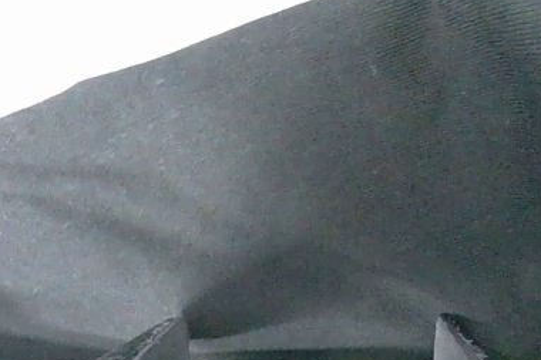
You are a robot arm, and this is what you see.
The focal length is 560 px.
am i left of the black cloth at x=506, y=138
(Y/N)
Y.
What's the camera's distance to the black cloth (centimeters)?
11cm.
